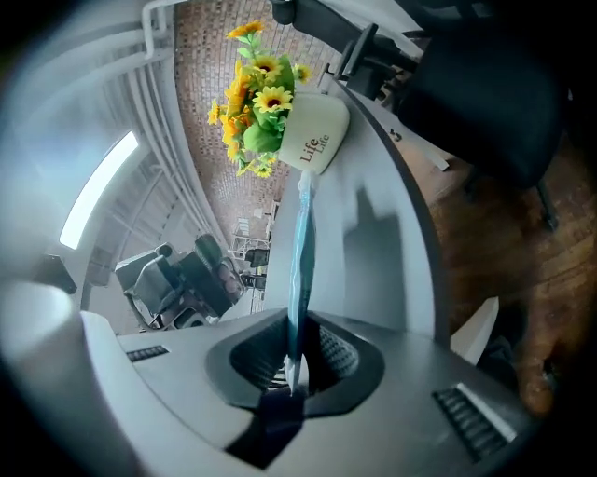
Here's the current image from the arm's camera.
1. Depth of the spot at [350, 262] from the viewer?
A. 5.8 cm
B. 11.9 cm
B
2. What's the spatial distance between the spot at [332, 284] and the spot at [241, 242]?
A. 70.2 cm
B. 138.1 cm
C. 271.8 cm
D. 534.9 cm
D
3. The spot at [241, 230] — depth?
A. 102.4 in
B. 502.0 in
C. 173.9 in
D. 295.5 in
C
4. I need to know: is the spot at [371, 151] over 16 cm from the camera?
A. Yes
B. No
B
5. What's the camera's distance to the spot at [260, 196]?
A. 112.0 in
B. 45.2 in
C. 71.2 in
A
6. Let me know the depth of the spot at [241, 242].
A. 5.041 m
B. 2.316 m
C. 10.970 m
A
